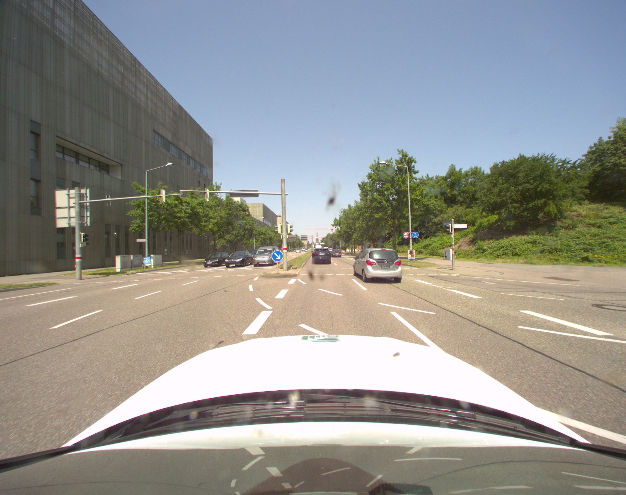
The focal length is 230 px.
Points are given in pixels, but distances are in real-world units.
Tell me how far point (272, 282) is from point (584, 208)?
111 ft

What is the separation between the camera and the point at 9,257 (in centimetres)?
1783

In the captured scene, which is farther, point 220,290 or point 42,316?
point 220,290

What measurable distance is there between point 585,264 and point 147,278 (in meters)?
29.1

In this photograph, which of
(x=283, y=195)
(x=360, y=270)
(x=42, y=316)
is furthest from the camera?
(x=283, y=195)

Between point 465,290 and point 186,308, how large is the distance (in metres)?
9.08

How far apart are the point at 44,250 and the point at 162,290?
803 inches

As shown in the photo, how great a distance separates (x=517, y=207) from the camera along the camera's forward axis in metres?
23.2

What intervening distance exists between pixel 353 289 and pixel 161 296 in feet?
22.0

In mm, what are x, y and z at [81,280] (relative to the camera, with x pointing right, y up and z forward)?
(-15996, -2271, 15876)

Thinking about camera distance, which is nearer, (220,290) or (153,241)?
(220,290)

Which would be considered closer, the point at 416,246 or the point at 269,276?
the point at 269,276

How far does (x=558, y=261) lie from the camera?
17.6m

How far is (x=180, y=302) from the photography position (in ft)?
22.8

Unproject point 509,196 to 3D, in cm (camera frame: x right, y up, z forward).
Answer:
(1955, 492, 2378)

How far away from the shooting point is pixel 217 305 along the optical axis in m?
6.42

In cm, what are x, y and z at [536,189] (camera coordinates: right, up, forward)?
(2099, 533, 2250)

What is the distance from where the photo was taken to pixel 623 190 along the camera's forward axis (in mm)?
24756

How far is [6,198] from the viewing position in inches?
698

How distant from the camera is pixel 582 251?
723 inches

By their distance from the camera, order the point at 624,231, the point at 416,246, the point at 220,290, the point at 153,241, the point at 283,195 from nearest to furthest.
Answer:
the point at 220,290, the point at 283,195, the point at 624,231, the point at 153,241, the point at 416,246

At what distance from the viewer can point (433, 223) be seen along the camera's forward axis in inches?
1556

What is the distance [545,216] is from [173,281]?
1382 inches
